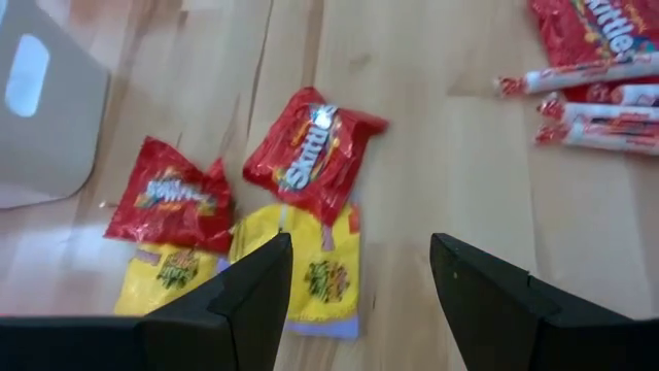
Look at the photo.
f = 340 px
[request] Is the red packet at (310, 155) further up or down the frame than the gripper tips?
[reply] up
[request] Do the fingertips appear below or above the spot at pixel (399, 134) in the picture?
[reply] below
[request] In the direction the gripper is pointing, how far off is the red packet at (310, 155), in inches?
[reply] 4.1 inches
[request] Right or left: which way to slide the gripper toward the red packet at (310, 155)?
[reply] left
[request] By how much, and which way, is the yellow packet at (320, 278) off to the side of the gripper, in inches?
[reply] left 0.7 inches
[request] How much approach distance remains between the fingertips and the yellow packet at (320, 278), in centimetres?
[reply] 5.9 centimetres
